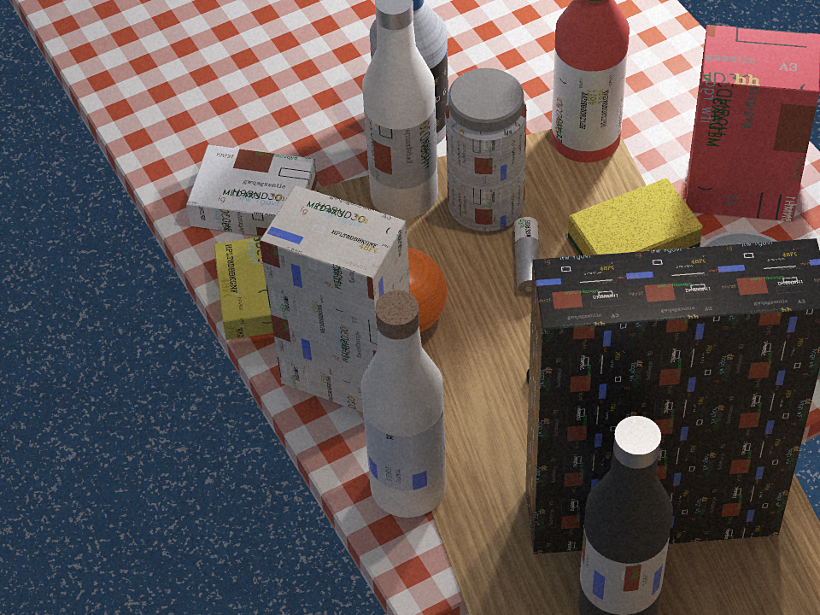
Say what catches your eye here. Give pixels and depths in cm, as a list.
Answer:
- bottle [626, 528]: 125.4 cm
- box [676, 369]: 123.4 cm

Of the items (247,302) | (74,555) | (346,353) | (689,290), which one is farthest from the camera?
(74,555)

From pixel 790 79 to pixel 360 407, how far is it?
43.6 centimetres

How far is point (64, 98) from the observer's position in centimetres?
300.0

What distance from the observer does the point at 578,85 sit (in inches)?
62.31

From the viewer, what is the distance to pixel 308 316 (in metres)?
1.43

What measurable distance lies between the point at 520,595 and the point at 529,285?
28.6 cm

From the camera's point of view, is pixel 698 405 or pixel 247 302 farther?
pixel 247 302

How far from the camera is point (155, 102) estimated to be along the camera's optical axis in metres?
1.72

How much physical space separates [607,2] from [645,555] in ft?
1.63

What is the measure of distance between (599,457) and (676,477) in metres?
0.07

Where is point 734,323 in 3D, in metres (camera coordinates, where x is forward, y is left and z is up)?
(1.197, -0.209, -0.010)

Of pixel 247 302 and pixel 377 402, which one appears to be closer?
pixel 377 402

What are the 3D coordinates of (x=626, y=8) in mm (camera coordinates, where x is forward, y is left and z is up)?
(1777, -208, 287)

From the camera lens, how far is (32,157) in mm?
2925

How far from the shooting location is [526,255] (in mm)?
1569

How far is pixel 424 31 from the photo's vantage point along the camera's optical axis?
5.173ft

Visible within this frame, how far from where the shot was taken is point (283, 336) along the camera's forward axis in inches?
57.65
